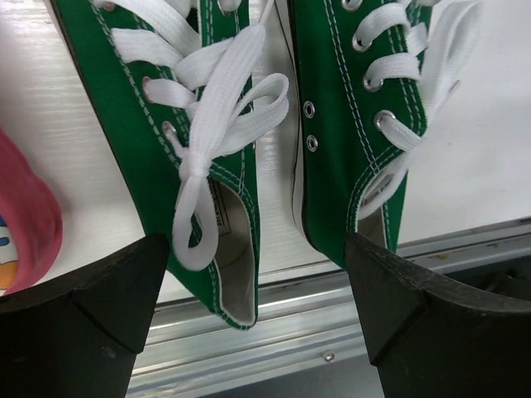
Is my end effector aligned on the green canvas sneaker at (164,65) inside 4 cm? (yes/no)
no
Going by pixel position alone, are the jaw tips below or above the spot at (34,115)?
below
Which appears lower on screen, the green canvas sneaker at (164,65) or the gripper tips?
the gripper tips
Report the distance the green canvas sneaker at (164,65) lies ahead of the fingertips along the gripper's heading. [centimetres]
2.5
